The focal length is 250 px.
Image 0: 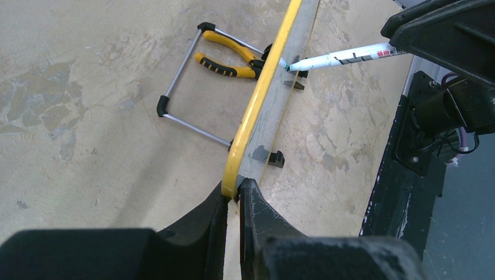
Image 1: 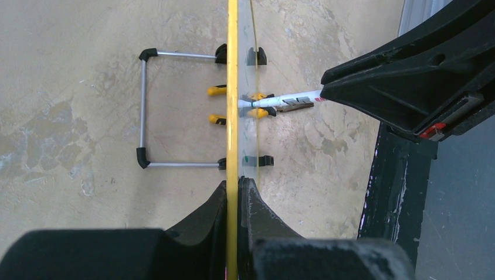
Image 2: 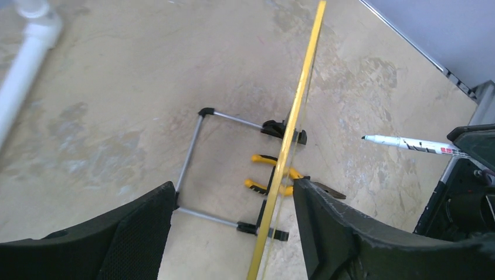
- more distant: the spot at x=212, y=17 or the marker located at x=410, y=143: The spot at x=212, y=17
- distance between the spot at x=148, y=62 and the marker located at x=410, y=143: 0.36 metres
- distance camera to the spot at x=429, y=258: 0.04 metres
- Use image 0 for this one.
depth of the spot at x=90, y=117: 0.28 metres
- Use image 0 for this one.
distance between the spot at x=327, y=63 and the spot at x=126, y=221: 0.25 metres
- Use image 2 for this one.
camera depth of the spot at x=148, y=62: 0.39 metres
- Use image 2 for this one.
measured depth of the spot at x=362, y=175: 0.42 metres
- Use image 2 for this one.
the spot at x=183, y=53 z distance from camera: 0.41 metres
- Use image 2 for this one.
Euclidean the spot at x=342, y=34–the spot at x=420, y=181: 0.31 metres
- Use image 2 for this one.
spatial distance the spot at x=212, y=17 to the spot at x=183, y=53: 0.09 metres
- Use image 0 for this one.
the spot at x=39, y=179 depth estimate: 0.26 metres
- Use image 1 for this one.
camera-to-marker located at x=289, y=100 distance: 0.23 metres
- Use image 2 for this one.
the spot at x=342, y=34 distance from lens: 0.48 metres
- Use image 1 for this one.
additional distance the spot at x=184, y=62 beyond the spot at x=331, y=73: 0.14 metres
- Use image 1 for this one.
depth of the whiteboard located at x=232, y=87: 0.13 metres
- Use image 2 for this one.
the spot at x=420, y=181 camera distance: 0.43 metres
